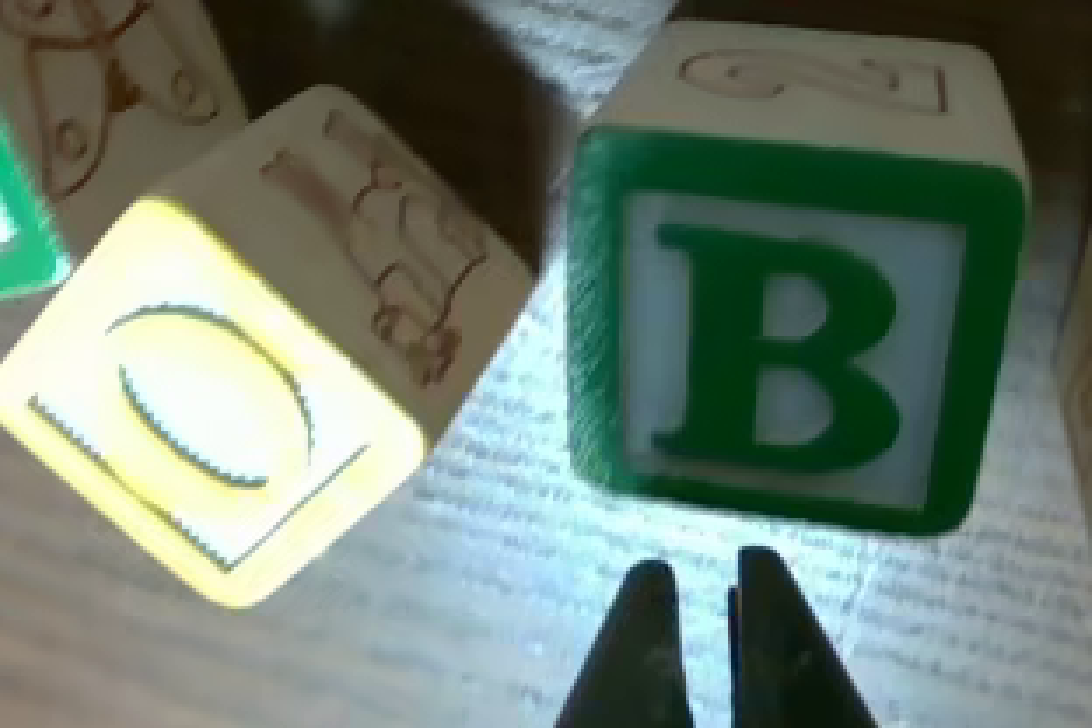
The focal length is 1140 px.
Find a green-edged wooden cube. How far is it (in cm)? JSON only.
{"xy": [799, 197], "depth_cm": 7.3}
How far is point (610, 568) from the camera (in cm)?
12.9
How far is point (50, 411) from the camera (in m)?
0.094
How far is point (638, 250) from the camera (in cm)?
7.6
